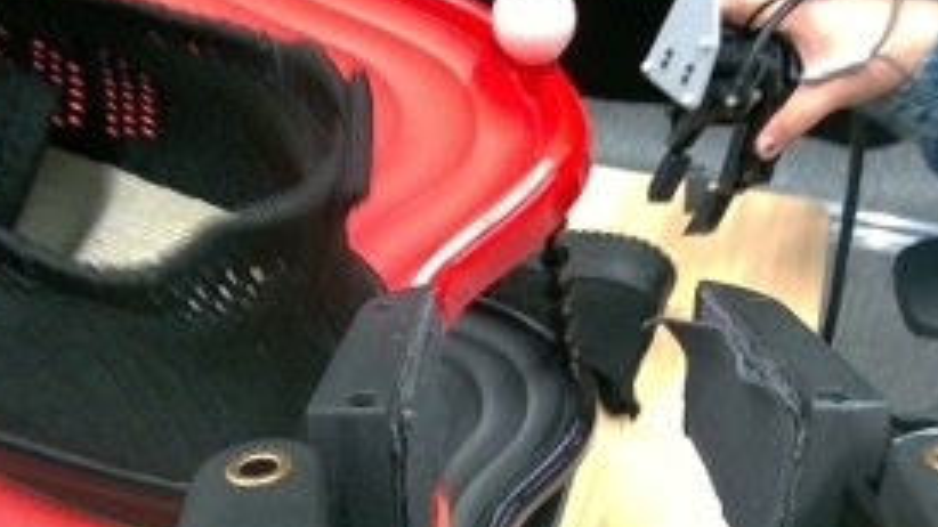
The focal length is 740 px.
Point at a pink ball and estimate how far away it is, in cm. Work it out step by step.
Location: (535, 15)
Endpoints: (494, 18), (573, 18)
Apparent size = 573 - 494 = 79 px
Actual size ≈ 2.9 cm
Distance from the camera = focal length · actual size / apparent size = 740 · 2.9 / 79 = 27.2 cm
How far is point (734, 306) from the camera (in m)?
0.101
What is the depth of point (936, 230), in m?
1.378
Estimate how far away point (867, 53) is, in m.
0.457
